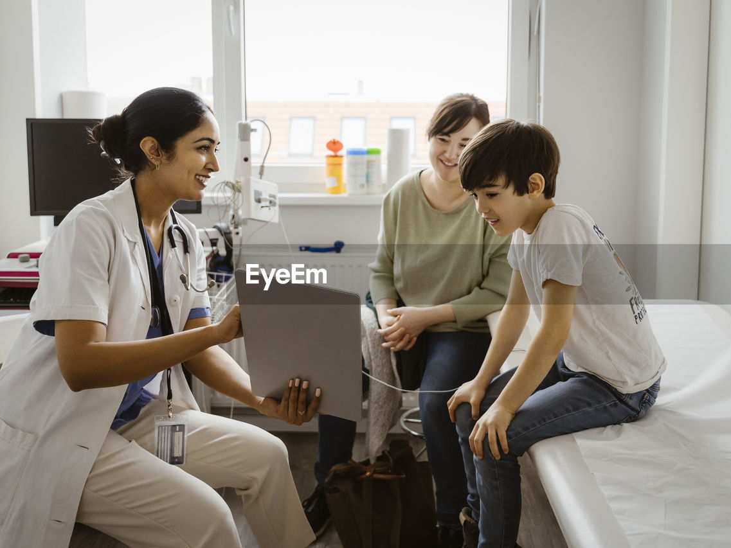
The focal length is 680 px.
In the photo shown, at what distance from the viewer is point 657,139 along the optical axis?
87.7 inches

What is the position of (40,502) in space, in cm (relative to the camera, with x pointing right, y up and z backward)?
(-54, -38, -113)

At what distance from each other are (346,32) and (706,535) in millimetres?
2231

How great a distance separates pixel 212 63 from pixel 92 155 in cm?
72

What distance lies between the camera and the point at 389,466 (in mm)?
1790

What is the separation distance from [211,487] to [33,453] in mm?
322

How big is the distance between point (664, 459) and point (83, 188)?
185cm

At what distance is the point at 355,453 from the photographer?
241cm

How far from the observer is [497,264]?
6.48ft

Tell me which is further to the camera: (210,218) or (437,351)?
(210,218)

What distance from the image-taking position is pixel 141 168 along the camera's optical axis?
1.35 m

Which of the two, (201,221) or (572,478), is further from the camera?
(201,221)

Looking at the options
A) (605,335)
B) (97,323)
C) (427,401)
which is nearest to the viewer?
(97,323)

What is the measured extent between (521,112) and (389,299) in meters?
1.03

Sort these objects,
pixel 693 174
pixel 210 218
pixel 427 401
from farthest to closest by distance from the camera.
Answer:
pixel 210 218 > pixel 693 174 > pixel 427 401

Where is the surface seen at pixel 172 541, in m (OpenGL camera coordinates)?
(-0.33, -0.46, -1.16)

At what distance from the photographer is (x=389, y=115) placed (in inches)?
109

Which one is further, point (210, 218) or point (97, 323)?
point (210, 218)

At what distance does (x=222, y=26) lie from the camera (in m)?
2.61

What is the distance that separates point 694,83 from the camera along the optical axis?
2.11 meters

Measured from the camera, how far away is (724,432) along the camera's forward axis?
4.37 ft

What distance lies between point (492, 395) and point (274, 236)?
51.0 inches

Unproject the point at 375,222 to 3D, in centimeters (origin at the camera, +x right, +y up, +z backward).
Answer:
(4, 20, -259)
